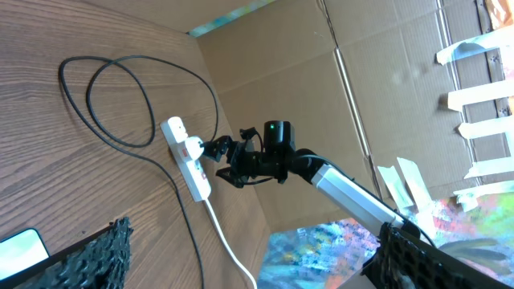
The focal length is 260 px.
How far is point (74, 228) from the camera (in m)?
0.341
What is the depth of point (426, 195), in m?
0.897
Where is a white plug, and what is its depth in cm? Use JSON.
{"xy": [186, 148], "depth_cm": 56.5}
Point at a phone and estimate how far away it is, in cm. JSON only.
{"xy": [24, 252], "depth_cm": 27.9}
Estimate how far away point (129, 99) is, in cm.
51.3
